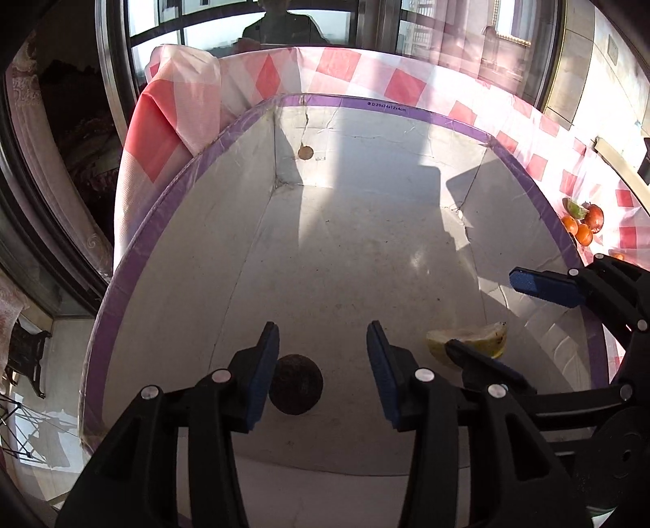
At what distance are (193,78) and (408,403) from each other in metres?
0.210

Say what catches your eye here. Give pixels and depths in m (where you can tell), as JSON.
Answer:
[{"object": "white cardboard box", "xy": [366, 264], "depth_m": 0.238}, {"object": "dark round fruit", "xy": [295, 384]}]

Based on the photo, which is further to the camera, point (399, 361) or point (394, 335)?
point (394, 335)

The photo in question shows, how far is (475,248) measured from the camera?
24.7cm

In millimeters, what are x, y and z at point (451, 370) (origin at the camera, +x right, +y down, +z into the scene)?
(106, 85, 176)

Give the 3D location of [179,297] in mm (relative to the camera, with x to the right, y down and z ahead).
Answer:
(-89, 18, 136)

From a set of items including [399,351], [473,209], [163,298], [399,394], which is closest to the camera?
[399,394]

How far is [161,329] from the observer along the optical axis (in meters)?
0.117

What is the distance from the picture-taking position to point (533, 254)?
0.154m

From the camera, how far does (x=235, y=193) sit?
0.642ft

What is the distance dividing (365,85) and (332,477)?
1.558ft

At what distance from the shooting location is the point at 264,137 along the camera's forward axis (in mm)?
223

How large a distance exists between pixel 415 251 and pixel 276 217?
15.5 centimetres

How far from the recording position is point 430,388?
2.69 inches

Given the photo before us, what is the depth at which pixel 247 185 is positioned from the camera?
0.704 ft

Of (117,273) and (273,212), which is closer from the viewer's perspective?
(117,273)

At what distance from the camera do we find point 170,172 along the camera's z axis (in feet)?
0.421

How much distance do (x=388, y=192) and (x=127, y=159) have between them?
276mm
